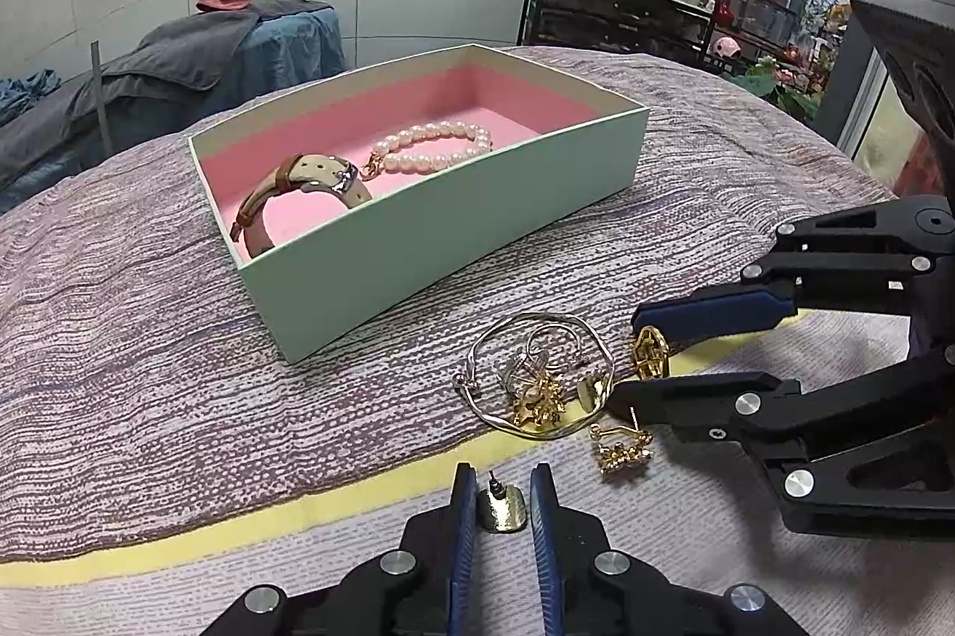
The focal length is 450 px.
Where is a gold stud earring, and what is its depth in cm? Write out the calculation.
Position in the image: (501, 511)
Edges: (492, 533), (513, 485)
Apparent size = sqrt((513 - 492)^2 + (533 - 485)^2) = 52 px
Real size ≈ 1.5 cm
Distance from the camera = focal length * real size / apparent size = 450 * 1.5 / 52 = 13.0 cm
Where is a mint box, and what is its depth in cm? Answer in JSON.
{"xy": [444, 242], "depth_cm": 16.4}
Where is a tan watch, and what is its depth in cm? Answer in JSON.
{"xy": [304, 183], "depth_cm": 12.6}
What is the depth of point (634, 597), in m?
0.069
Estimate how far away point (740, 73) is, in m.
2.869
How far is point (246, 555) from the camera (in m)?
0.106
